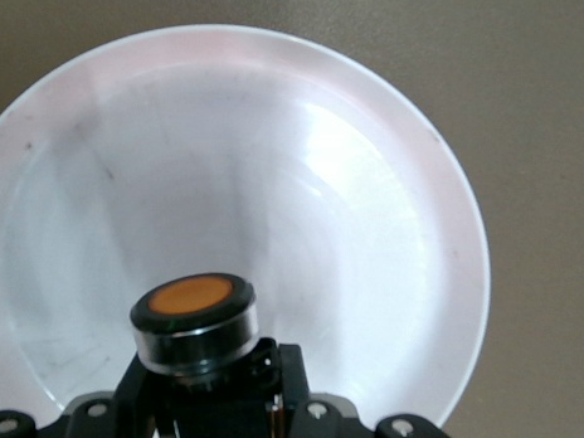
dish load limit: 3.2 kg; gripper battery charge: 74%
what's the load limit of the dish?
the dish's load limit is 3.2 kg.

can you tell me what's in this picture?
a large, pale pinkish-white round dish sits on a brownish surface, with a black gripper and an orange-topped round part in front of it.

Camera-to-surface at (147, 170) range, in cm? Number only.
15.8

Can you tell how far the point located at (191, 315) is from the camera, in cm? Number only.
12.4

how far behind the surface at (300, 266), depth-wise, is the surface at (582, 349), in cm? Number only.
2.8

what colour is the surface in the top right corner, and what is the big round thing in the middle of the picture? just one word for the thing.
bowl

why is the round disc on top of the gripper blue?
it's orange, not blue

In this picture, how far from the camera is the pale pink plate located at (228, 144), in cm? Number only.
15.9

